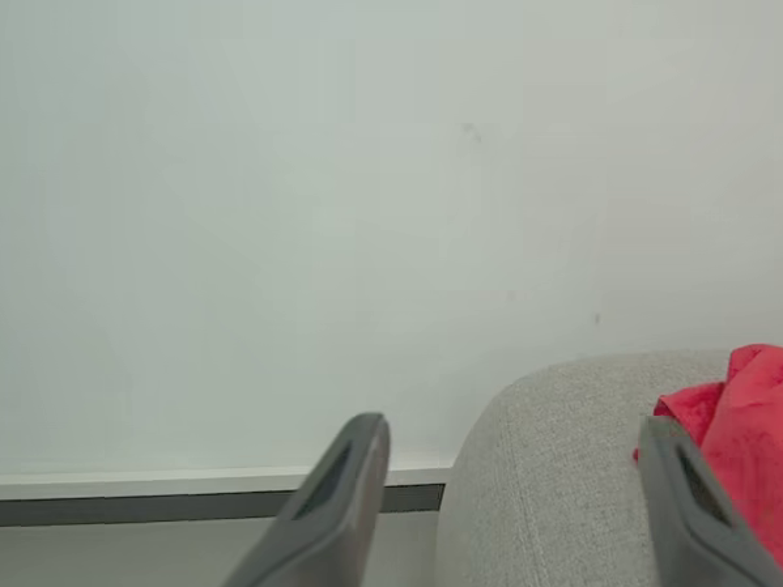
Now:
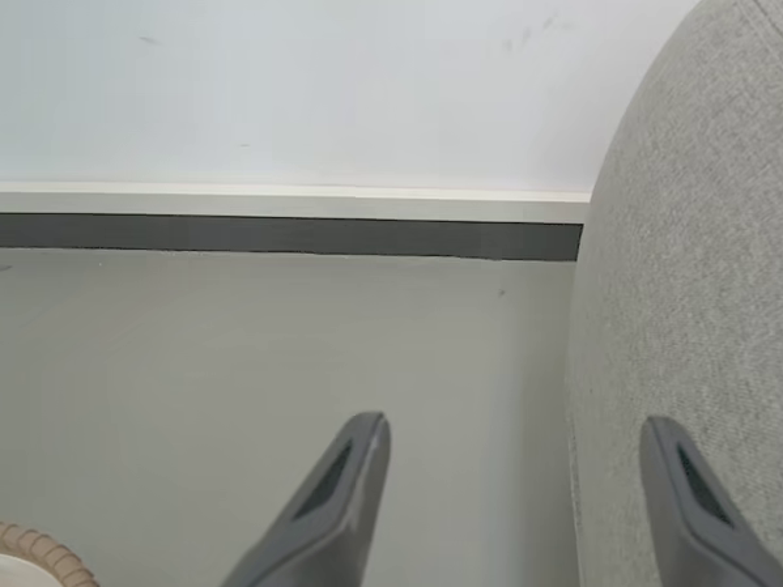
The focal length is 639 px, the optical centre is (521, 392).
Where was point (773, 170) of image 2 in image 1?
[474, 541]
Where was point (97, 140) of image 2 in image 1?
[56, 446]
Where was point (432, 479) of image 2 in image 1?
out of view
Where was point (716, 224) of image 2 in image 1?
[454, 565]
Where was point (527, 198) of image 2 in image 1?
[404, 468]
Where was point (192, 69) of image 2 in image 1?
[142, 396]
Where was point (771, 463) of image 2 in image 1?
out of view
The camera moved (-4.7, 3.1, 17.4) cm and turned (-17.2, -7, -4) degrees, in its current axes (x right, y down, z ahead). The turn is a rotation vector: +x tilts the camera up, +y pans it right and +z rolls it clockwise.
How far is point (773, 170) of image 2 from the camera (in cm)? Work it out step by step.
Same point in image 1: (474, 541)
Lens distortion: small
With the camera's turn undone = (474, 541) rotated by (17.2, 7, 4) degrees = (550, 345)
Shift in x = 550 − 773 = -223 px
Pixels from centre = 550 − 521 = 29 px
Depth = (focal length × move right − pixels from centre × move ahead) ÷ shift = (639 × (-4.7) − 29 × 17.4) ÷ (-223) = (-3003.3 − 504.6) ÷ (-223) = -3507.9 ÷ (-223) = 15.7 cm
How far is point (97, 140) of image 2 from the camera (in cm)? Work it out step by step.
Same point in image 1: (56, 446)
Lens distortion: too large to triangulate
Estimated depth ≈ 52.5 cm
